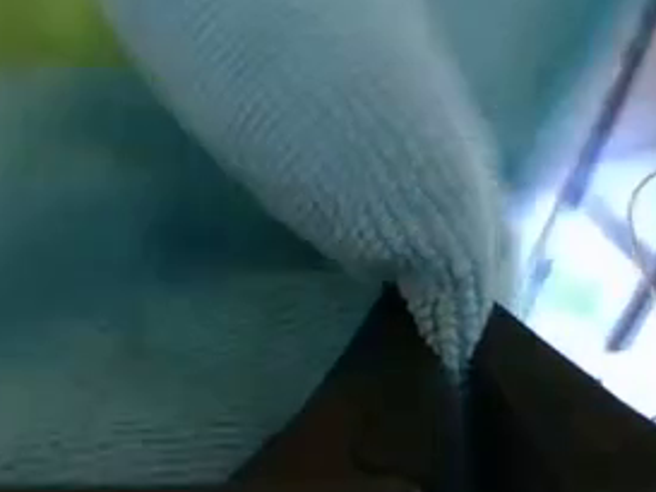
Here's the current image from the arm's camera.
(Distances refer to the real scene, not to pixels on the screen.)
**Distance, pixel (x=551, y=435) to pixel (x=25, y=13)? No need to be exact.**
The real-world distance between pixel (x=551, y=435) and pixel (x=25, y=13) is approximately 7 in.

**Distance, pixel (x=169, y=267) to pixel (x=580, y=454)? No need to be exact.**
The real-world distance between pixel (x=169, y=267) and pixel (x=580, y=454) is approximately 3 in.

**Distance, pixel (x=236, y=301) to pixel (x=373, y=373)? No need to be exact.**
The real-world distance between pixel (x=236, y=301) and pixel (x=373, y=373) is approximately 2 in.

**Out of pixel (x=373, y=373) and pixel (x=169, y=267), which one is the farther away?**
Looking at pixel (x=373, y=373) and pixel (x=169, y=267), the one further back is pixel (x=169, y=267).

